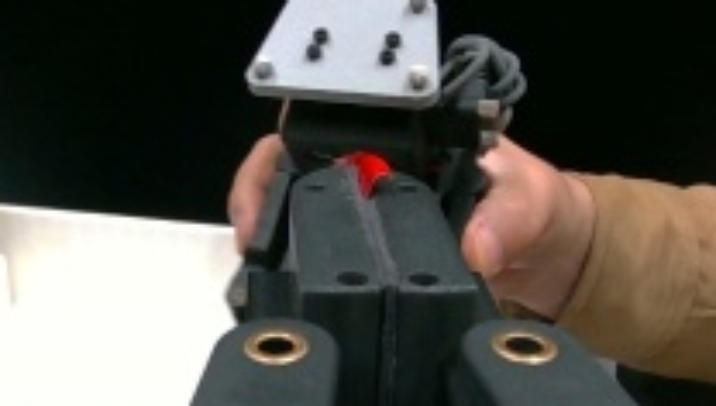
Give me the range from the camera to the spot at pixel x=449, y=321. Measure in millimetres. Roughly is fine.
86 millimeters

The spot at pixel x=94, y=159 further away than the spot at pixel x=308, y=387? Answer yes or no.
yes

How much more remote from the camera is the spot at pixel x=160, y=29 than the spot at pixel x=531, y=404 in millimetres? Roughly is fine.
935 millimeters

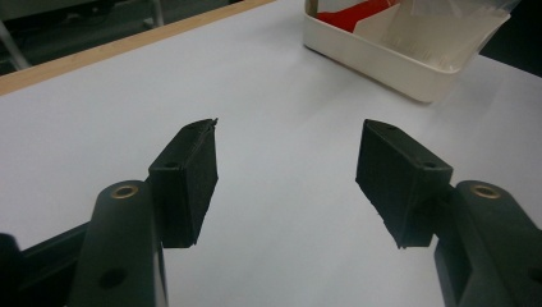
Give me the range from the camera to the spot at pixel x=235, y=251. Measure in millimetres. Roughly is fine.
207 millimeters

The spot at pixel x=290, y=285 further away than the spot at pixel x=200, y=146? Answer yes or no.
yes

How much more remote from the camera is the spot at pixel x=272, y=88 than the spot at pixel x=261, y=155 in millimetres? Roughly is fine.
76 millimeters

